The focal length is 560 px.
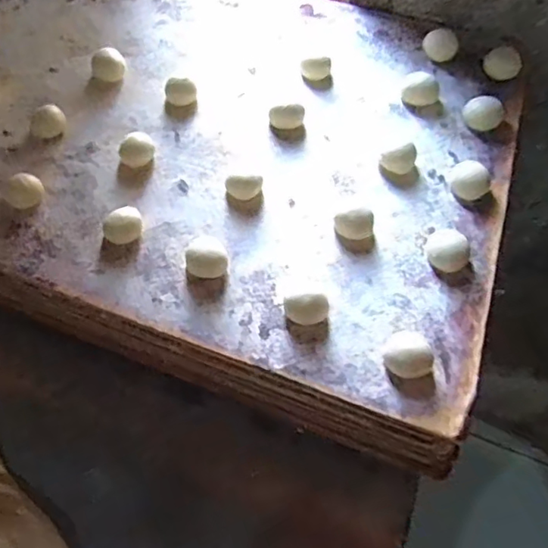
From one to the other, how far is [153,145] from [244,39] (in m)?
0.175

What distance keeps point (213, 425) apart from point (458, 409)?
0.234 metres

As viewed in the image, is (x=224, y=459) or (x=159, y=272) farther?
(x=224, y=459)

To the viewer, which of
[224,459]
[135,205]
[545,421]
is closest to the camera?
[135,205]

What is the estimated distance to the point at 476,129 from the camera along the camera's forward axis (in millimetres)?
555

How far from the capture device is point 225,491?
21.18 inches

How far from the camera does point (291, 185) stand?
510mm

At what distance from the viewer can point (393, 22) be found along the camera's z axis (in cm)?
62.4

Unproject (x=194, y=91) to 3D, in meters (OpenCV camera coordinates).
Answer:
(-0.079, -0.181, 0.543)

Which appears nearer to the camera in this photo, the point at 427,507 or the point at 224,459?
the point at 224,459

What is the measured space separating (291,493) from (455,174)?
0.334 metres

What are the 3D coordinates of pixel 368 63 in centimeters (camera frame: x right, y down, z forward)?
(9.7, -22.2, 59.4)

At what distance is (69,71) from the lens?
550 millimetres

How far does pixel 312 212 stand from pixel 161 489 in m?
0.285

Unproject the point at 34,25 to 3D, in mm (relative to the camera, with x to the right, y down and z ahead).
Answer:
(-264, -275, 577)

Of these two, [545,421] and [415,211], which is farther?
[545,421]

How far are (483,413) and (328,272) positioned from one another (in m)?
1.166

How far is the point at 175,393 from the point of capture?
1.806ft

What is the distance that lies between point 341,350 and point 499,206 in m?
0.198

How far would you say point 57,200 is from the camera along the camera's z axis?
1.573ft

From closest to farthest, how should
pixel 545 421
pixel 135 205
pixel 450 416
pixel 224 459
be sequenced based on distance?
pixel 450 416
pixel 135 205
pixel 224 459
pixel 545 421

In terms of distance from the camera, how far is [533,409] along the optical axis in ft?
4.649

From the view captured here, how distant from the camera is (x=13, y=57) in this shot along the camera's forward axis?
1.806 ft
